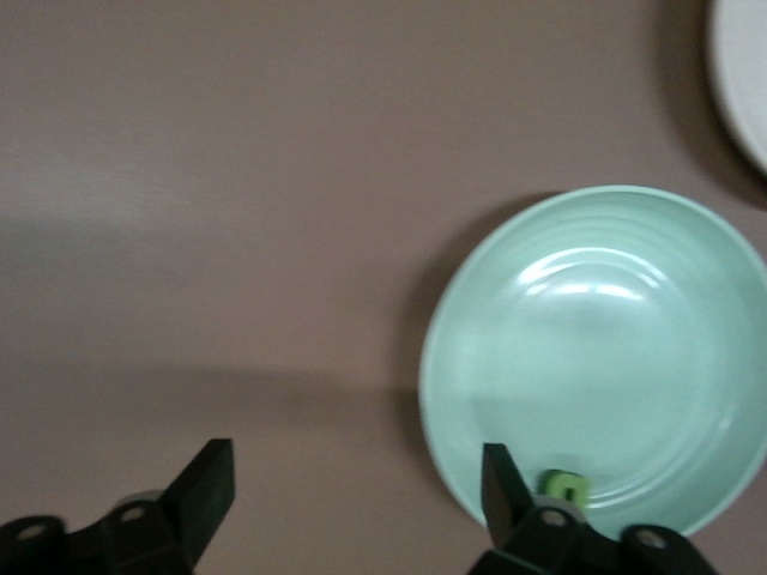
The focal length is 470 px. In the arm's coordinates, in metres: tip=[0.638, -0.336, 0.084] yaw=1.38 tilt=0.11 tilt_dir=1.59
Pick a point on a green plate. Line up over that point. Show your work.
Green plate: at (597, 336)
Where the gripper would land: (351, 397)
Error right in the image ≈ 0.136 m
Error up in the image ≈ 0.029 m
Image right, in the arm's axes = (cos(yaw), sin(yaw)) = (cos(1.38), sin(1.38)) = (0.190, 0.982)
Image up, in the arm's axes = (-sin(yaw), cos(yaw)) = (-0.982, 0.190)
Move = error right × image right + error up × image up = 0.136 × (0.190, 0.982) + 0.029 × (-0.982, 0.190) = (-0.003, 0.139) m
New position = tip + move = (0.638, -0.336) + (-0.003, 0.139) = (0.635, -0.197) m
Length of the move = √((-0.003)² + 0.139²) = 0.139 m
Already lined up (within 0.02 m)? 0.139 ≥ 0.02, so no
